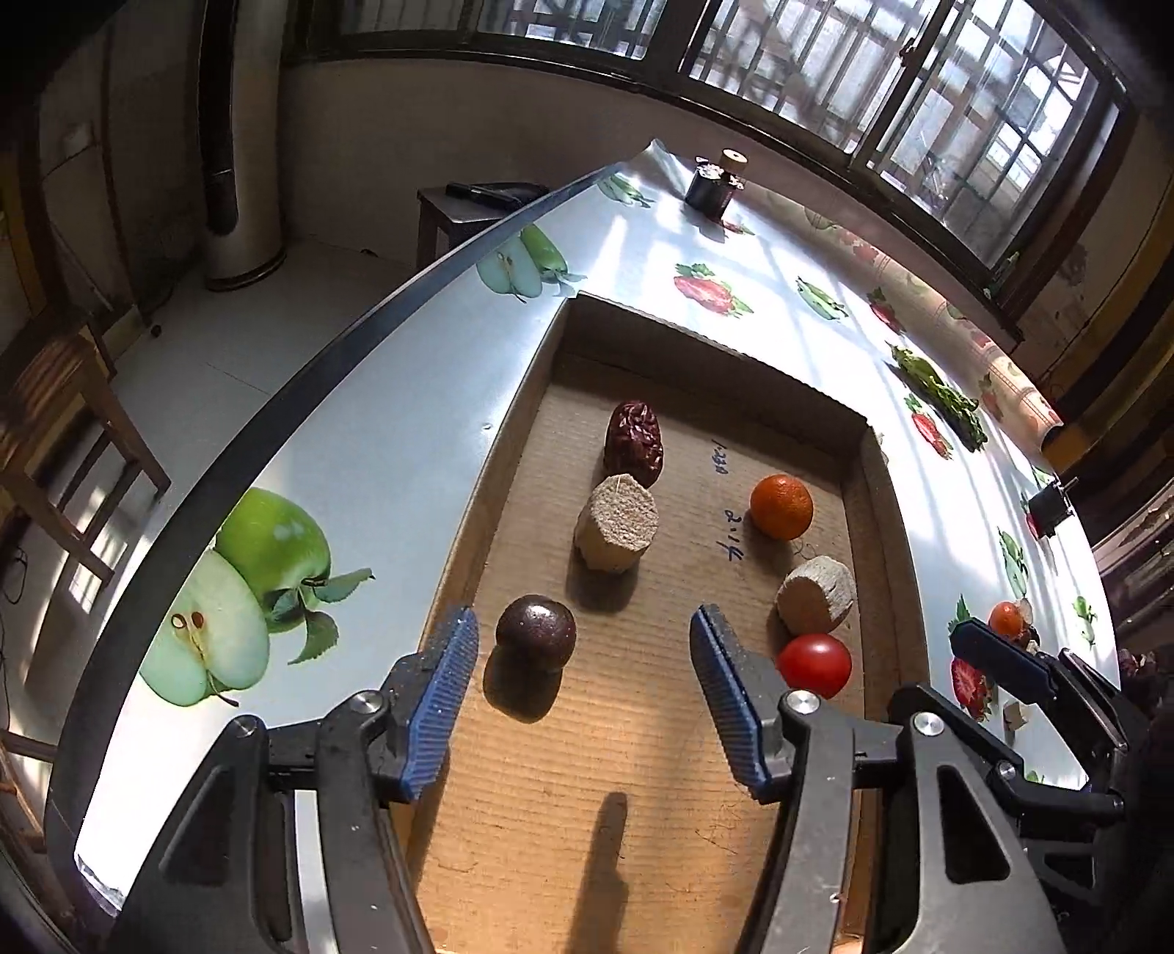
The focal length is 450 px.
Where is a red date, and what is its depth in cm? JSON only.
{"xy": [633, 448], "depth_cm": 17.9}
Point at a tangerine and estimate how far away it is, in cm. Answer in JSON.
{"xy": [780, 501], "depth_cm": 18.9}
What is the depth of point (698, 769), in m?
0.14
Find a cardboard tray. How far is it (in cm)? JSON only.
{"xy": [585, 816], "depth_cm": 12.1}
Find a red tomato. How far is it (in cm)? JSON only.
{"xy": [817, 664], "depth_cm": 14.6}
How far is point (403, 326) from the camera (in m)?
0.18
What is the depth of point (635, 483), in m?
0.17
